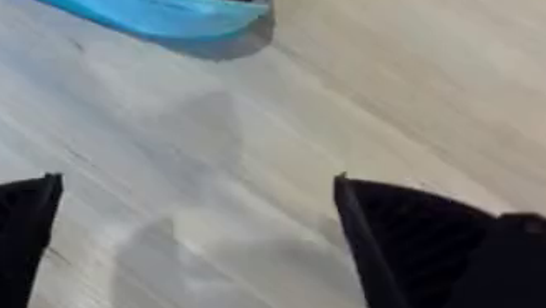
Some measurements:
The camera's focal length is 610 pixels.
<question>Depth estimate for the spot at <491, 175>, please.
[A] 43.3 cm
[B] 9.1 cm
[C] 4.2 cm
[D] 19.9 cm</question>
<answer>A</answer>
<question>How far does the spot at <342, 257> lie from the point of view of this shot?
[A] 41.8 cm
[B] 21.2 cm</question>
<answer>A</answer>
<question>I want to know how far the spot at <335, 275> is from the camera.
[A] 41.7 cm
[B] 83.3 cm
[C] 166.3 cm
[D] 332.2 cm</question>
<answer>A</answer>
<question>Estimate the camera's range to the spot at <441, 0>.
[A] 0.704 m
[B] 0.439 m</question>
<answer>B</answer>
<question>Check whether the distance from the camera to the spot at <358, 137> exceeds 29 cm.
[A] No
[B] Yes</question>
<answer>B</answer>
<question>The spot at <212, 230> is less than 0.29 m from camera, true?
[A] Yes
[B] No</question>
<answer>B</answer>
